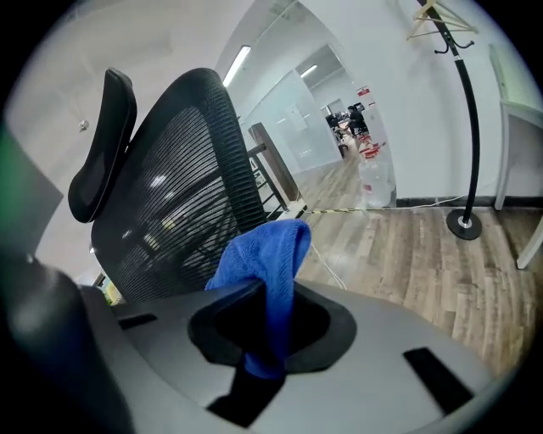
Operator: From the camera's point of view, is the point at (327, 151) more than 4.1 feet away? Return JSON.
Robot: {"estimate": true}
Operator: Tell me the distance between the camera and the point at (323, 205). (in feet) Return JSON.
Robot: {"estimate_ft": 5.3}
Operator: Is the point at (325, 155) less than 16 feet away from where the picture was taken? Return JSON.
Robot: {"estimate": true}
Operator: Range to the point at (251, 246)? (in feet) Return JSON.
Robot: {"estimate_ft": 0.3}
